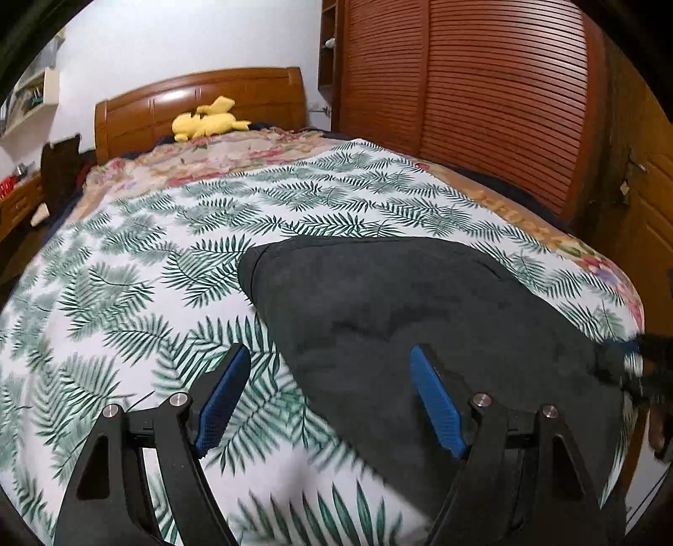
In this picture, how far from the camera is the black garment located at 421,319? around 17.4 cm
how far away is the yellow plush toy located at 208,122 from the camera in this shot around 111.8 cm
Which of the palm-leaf bedspread located at 139,286 and the slatted wooden wardrobe located at 484,97 is at the front, depth-wise? the palm-leaf bedspread
Estimate how far from the lens the wooden headboard located at 202,101 is. around 114.7 cm
Depth to the surface at 291,184, please. around 61.1 cm
